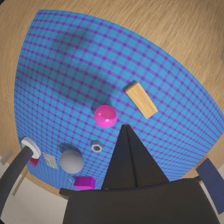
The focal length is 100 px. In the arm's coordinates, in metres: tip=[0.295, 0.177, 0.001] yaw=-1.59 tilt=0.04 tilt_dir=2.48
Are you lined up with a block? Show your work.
Block: pixel (141, 100)
Spot straight below the gripper: (123, 110)
Gap right in the image ≈ 0.033 m
Gap up in the image ≈ 0.026 m
Image right, in the arm's axes = (cos(yaw), sin(yaw)) = (cos(-1.59), sin(-1.59)) = (-0.019, -1.000)
Image up, in the arm's axes = (-sin(yaw), cos(yaw)) = (1.000, -0.019)
Move = gap right * image right + gap up * image up = 0.033 * (-0.019, -1.000) + 0.026 * (1.000, -0.019) = (0.025, -0.033) m
Goal = tip + move = (0.295, 0.177) + (0.025, -0.033) = (0.320, 0.144) m
Length of the move = sqrt(0.025^2 + (-0.033)^2) = 0.041 m
Lined up (within 0.02 m)? 0.041 >= 0.02, so no
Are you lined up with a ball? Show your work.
Ball: pixel (105, 116)
Spot straight below the gripper: (123, 110)
Gap right in the image ≈ -0.030 m
Gap up in the image ≈ 0.006 m, ignoring height (the point only appears below the landing spot because of the viewpoint)
Image right, in the arm's axes = (cos(yaw), sin(yaw)) = (cos(-1.59), sin(-1.59)) = (-0.019, -1.000)
Image up, in the arm's axes = (-sin(yaw), cos(yaw)) = (1.000, -0.019)
Move = gap right * image right + gap up * image up = -0.030 * (-0.019, -1.000) + 0.006 * (1.000, -0.019) = (0.007, 0.030) m
Goal = tip + move = (0.295, 0.177) + (0.007, 0.030) = (0.302, 0.207) m
Length of the move = sqrt(0.007^2 + 0.030^2) = 0.031 m
Lined up (within 0.02 m)? 0.031 >= 0.02, so no
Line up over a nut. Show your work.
Nut: pixel (96, 148)
Spot straight below the gripper: (123, 110)
Gap right in the image ≈ -0.068 m
Gap up in the image ≈ -0.099 m
Image right, in the arm's axes = (cos(yaw), sin(yaw)) = (cos(-1.59), sin(-1.59)) = (-0.019, -1.000)
Image up, in the arm's axes = (-sin(yaw), cos(yaw)) = (1.000, -0.019)
Move = gap right * image right + gap up * image up = -0.068 * (-0.019, -1.000) + (-0.099) * (1.000, -0.019) = (-0.098, 0.070) m
Goal = tip + move = (0.295, 0.177) + (-0.098, 0.070) = (0.197, 0.247) m
Length of the move = sqrt((-0.098)^2 + 0.070^2) = 0.120 m
Lined up before moving (within 0.02 m)? 0.120 >= 0.02, so no
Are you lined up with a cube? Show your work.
Cube: pixel (34, 162)
Spot straight below the gripper: (123, 110)
Gap right in the image ≈ -0.352 m
Gap up in the image ≈ -0.202 m
Image right, in the arm's axes = (cos(yaw), sin(yaw)) = (cos(-1.59), sin(-1.59)) = (-0.019, -1.000)
Image up, in the arm's axes = (-sin(yaw), cos(yaw)) = (1.000, -0.019)
Move = gap right * image right + gap up * image up = -0.352 * (-0.019, -1.000) + (-0.202) * (1.000, -0.019) = (-0.195, 0.356) m
Goal = tip + move = (0.295, 0.177) + (-0.195, 0.356) = (0.100, 0.533) m
Length of the move = sqrt((-0.195)^2 + 0.356^2) = 0.406 m
Lined up (within 0.02 m)? 0.406 >= 0.02, so no
